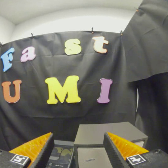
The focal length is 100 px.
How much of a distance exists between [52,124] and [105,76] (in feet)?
2.763

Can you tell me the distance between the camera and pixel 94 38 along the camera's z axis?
3.637 ft

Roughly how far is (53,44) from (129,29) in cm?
90.9

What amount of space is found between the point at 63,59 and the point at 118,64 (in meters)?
0.617

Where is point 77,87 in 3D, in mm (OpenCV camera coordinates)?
(-66, 42, 1037)

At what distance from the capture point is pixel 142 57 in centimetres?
77.8

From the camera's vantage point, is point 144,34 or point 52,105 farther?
point 52,105

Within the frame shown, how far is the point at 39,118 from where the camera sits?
98.3cm

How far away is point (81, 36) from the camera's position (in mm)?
1098

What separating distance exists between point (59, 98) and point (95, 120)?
0.488m

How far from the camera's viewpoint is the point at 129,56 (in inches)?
39.94

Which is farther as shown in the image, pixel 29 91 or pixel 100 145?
pixel 29 91

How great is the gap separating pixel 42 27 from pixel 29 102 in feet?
3.789

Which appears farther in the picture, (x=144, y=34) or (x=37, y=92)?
(x=37, y=92)

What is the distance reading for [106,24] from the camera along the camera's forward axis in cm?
113.6

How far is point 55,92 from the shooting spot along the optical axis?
1014 mm

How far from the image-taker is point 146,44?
0.666m

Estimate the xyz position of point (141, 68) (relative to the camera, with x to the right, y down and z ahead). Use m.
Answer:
(0.533, -0.181, 0.822)

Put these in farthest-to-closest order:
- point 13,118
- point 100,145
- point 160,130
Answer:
1. point 13,118
2. point 160,130
3. point 100,145

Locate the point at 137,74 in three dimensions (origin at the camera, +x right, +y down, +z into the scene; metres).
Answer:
(0.527, -0.122, 0.891)

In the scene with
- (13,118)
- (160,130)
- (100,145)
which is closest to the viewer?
(100,145)

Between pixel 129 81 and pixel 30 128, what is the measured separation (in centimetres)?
129.8

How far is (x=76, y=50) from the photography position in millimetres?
1068
